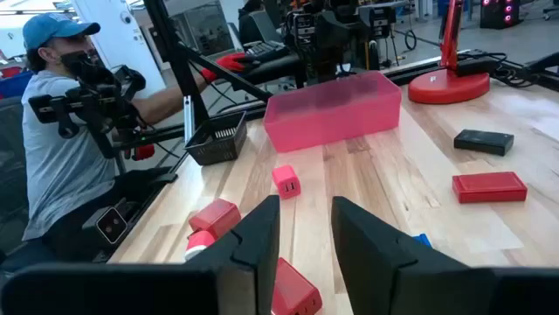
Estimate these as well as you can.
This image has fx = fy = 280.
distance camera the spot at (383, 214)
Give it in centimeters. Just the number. 33.6
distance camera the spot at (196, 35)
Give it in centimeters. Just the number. 432.7
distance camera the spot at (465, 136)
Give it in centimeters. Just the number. 40.4
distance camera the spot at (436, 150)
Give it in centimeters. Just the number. 42.1
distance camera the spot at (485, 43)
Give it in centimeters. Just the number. 380.2
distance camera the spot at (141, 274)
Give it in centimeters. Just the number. 3.4
